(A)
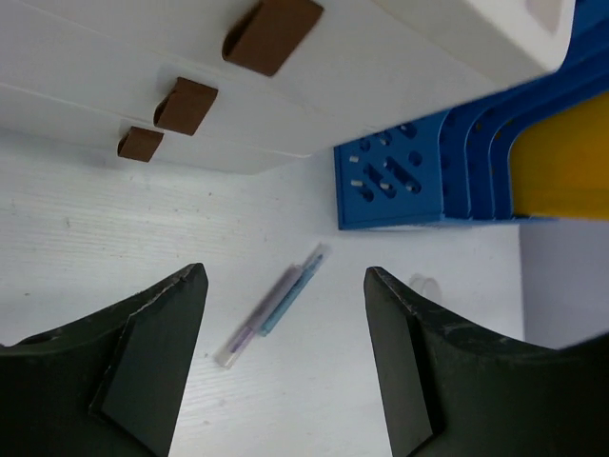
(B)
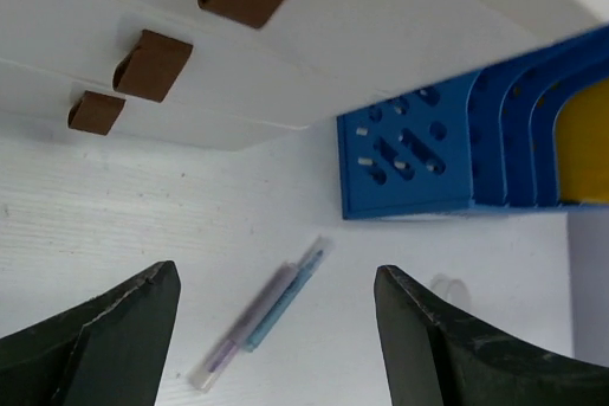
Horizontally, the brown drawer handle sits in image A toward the left.
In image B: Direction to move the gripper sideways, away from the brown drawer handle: right.
